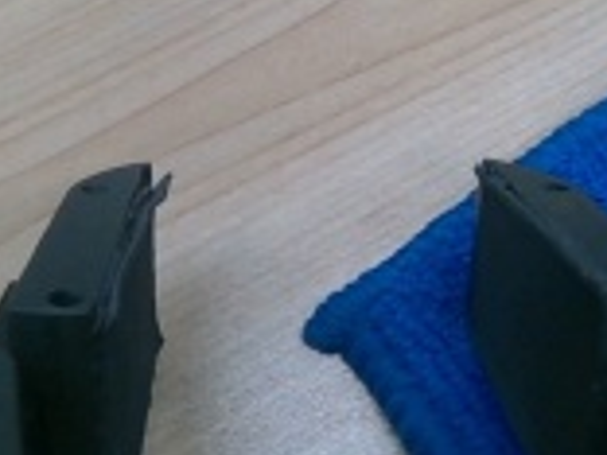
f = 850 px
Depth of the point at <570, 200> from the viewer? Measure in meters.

0.090 meters

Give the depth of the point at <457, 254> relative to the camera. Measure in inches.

4.1 inches

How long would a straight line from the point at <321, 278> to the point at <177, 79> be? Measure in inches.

1.6 inches

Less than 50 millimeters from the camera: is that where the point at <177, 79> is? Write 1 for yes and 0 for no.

0

